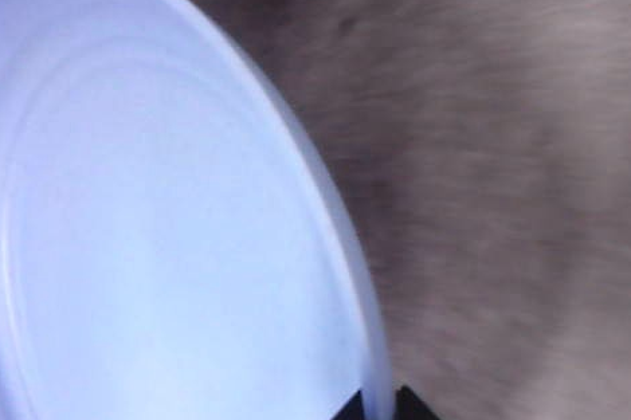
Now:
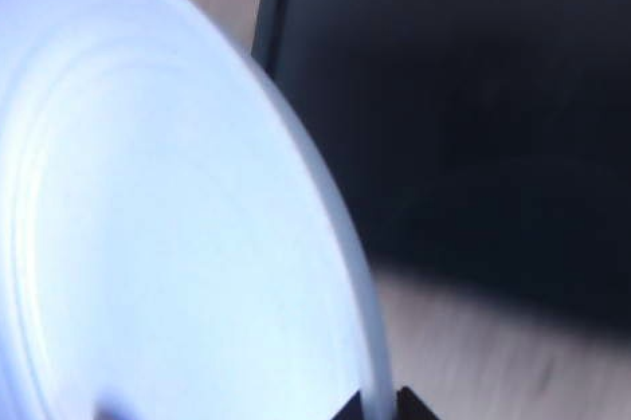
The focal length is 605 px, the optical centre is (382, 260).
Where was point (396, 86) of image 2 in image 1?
out of view
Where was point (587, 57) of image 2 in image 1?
out of view
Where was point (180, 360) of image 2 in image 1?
out of view
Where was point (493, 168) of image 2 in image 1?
out of view
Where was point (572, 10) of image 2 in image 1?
out of view
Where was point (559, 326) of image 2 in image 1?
out of view
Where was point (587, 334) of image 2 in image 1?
out of view
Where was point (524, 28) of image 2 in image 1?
out of view
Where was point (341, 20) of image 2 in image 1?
out of view
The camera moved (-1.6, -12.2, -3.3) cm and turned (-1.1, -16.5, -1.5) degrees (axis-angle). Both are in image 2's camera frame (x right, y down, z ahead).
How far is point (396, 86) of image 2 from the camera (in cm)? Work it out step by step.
Match in image 1: out of view, so can't triangulate
Depth by eye ≈ 25.2 cm
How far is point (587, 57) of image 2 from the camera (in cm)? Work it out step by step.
Match in image 1: out of view, so can't triangulate
Depth by eye ≈ 20.8 cm
